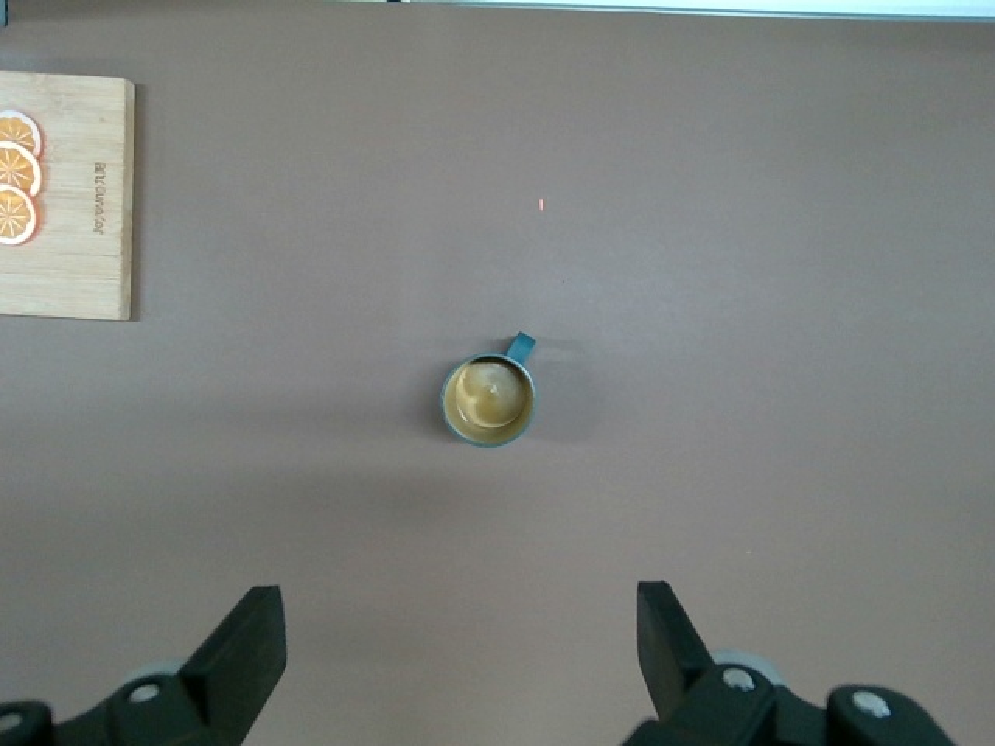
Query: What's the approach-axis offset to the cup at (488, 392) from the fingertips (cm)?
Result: 44.3
